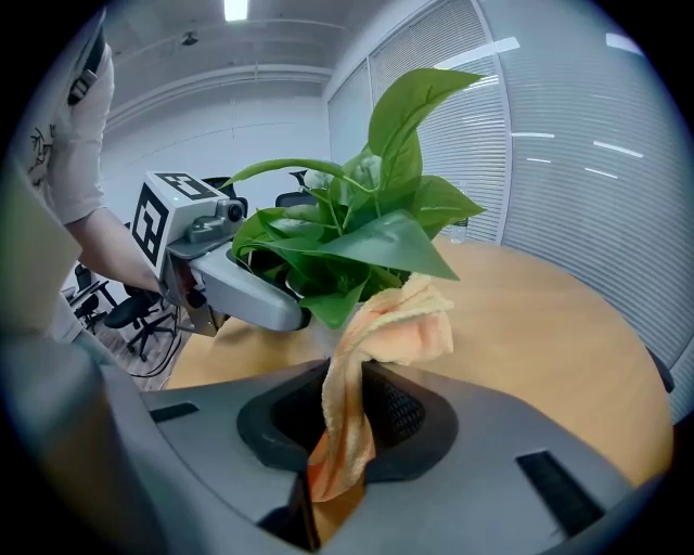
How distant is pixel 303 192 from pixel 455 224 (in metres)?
1.16

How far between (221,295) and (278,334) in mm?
128

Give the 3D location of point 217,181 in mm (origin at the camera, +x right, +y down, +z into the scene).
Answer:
(-862, -625, 809)

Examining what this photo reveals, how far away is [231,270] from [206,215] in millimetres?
83

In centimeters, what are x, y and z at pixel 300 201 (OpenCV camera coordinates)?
(-39.9, -62.6, 124.8)

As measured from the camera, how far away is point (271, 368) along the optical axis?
0.538ft

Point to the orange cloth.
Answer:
(397, 321)

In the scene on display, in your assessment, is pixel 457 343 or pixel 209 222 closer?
pixel 209 222

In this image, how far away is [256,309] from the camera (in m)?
0.10

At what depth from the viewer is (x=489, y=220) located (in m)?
0.66

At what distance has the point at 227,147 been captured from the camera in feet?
5.37

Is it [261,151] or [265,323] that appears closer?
[265,323]

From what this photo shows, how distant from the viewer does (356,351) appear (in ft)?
0.31

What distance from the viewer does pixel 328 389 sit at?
0.281 ft

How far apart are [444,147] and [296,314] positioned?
1.18 meters

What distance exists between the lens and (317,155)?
2093mm

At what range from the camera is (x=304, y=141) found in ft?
6.43

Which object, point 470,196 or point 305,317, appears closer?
point 305,317
